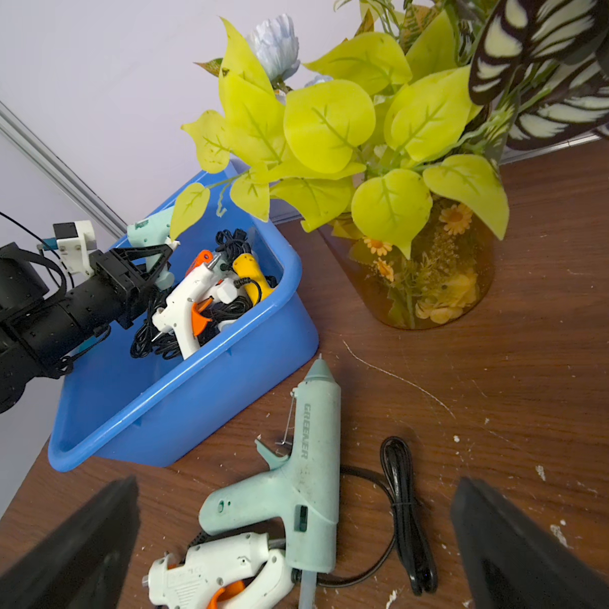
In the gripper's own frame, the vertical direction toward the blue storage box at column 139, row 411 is down.
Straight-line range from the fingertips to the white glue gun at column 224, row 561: 25.4 cm.
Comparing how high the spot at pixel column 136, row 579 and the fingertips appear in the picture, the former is lower.
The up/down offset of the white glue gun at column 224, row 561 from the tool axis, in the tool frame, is 22.3 cm down.
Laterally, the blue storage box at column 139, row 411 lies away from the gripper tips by 14.1 cm to the left.
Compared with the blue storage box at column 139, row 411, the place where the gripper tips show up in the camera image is lower.
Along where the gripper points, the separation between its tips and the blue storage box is 18.1 cm.
